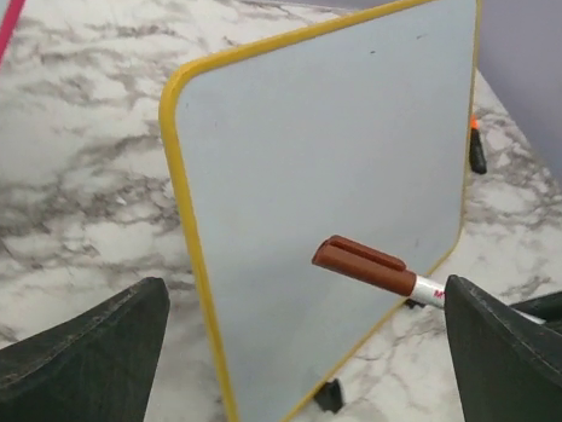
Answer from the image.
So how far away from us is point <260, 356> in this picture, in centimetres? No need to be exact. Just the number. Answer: 35
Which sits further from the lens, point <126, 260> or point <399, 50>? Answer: point <126, 260>
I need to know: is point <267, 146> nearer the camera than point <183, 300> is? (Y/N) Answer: Y
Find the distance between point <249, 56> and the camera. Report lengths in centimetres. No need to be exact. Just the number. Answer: 28
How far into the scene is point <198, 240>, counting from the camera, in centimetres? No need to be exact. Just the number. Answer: 28
